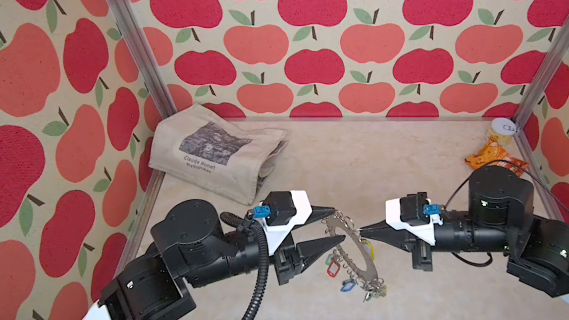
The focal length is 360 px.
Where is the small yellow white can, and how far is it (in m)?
(502, 128), 1.137 m
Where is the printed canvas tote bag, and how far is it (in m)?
(198, 146), 1.061 m
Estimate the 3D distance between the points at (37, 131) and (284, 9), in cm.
63.8
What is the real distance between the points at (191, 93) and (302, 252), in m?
0.93
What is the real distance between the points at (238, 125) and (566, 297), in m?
1.02
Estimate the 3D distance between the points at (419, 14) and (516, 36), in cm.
29.5
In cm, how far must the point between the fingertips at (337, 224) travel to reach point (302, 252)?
8.1
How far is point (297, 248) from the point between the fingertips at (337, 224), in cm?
8.3
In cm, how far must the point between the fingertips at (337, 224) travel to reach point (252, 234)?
12.1
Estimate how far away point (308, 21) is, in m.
1.02
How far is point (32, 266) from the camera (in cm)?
69.2
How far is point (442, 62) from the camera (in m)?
1.12
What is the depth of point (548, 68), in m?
1.08
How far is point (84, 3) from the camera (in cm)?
83.5
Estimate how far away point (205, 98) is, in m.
1.20
